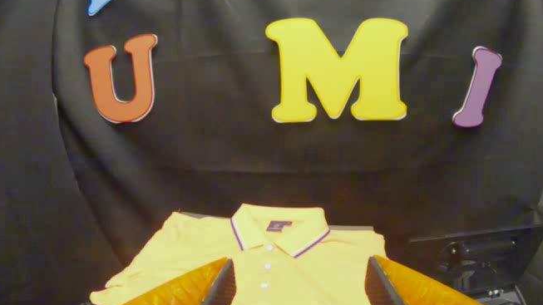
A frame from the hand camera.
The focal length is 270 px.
Compute the norm of the vector from pixel (515, 164) to pixel (309, 223).
(A) 373 millimeters
(B) 729 millimeters
B
depth from camera for pixel (261, 112)
(A) 459 millimeters
(B) 676 millimeters
B
Identify the one closer to the camera: pixel (143, 65) or pixel (309, 223).
(A) pixel (143, 65)
(B) pixel (309, 223)
B
Say how far pixel (468, 149) is from pixel (380, 97).
(A) 202 millimeters
(B) 332 millimeters
B
